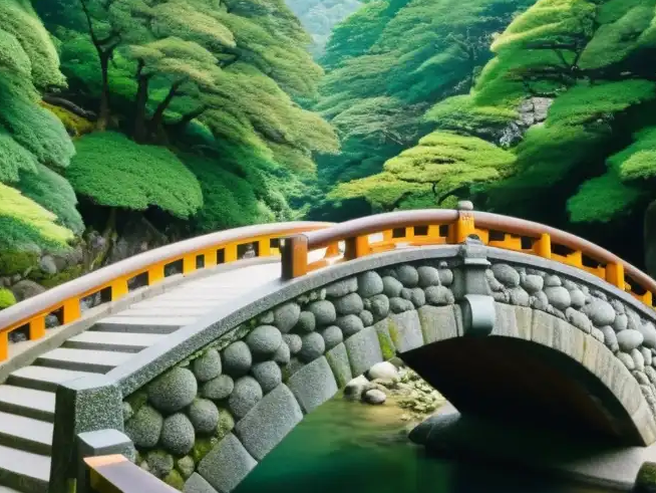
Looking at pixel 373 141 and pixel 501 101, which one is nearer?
pixel 501 101

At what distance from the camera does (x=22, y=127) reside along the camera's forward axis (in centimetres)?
744

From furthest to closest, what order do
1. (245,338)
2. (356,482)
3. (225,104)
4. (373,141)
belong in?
(373,141)
(225,104)
(356,482)
(245,338)

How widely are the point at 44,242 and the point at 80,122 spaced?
21.8ft

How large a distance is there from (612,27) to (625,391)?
23.9 ft

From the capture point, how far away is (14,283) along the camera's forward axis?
9.73m

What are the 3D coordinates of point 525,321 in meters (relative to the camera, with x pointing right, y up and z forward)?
(2.25, -0.86, 7.14)

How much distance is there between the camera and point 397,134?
19.6 metres

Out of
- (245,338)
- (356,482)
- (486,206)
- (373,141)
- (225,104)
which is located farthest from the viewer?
(373,141)

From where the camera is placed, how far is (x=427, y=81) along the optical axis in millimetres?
19385

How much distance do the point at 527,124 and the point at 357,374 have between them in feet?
48.5

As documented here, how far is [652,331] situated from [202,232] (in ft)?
28.7

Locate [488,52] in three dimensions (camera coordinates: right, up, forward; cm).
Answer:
(479, 572, 1925)

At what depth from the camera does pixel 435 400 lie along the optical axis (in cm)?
1369

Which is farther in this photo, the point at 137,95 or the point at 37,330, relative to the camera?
the point at 137,95

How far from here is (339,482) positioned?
9.50 m

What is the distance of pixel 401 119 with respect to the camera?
19.2 metres

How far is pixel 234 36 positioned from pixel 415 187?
4.84 metres

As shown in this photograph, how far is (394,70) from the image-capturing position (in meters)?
20.0

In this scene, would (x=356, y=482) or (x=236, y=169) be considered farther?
(x=236, y=169)

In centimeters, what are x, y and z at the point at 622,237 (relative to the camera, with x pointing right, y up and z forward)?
(610, 17, 1312)

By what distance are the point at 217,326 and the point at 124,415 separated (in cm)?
80

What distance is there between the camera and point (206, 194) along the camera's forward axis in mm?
13258
